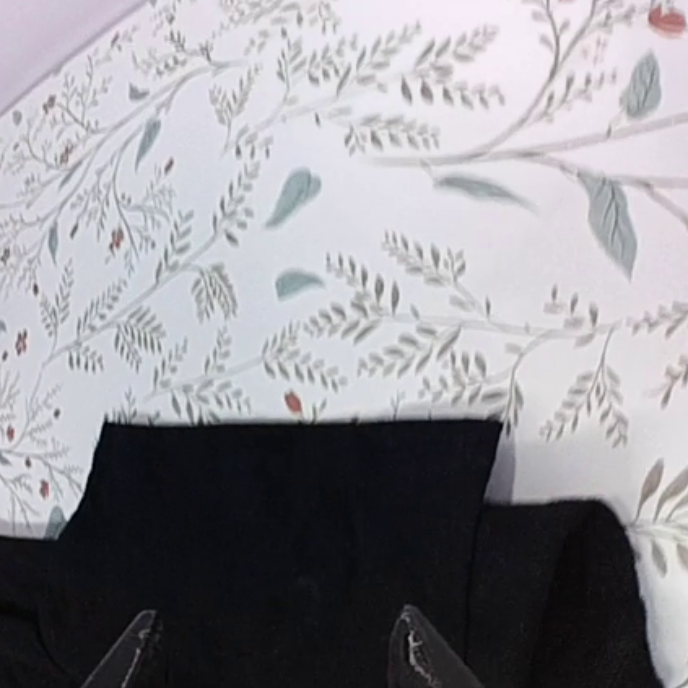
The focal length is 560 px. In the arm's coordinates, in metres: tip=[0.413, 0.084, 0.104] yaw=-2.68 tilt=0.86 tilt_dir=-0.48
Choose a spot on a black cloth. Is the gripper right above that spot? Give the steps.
Black cloth: pixel (278, 544)
Going straight down, the gripper lands at: (425, 562)
Gap right in the image ≈ -0.059 m
Gap up in the image ≈ 0.003 m
Image right, in the arm's axes = (cos(yaw), sin(yaw)) = (cos(-2.68), sin(-2.68)) = (-0.895, -0.445)
Image up, in the arm's axes = (-sin(yaw), cos(yaw)) = (0.445, -0.895)
Move = gap right × image right + gap up × image up = -0.059 × (-0.895, -0.445) + 0.003 × (0.445, -0.895) = (0.054, 0.024) m
Target = tip + move = (0.413, 0.084) + (0.054, 0.024) = (0.467, 0.108) m
Length of the move = √(0.054² + 0.024²) = 0.059 m
Lined up (within 0.02 m)? 0.059 ≥ 0.02, so no
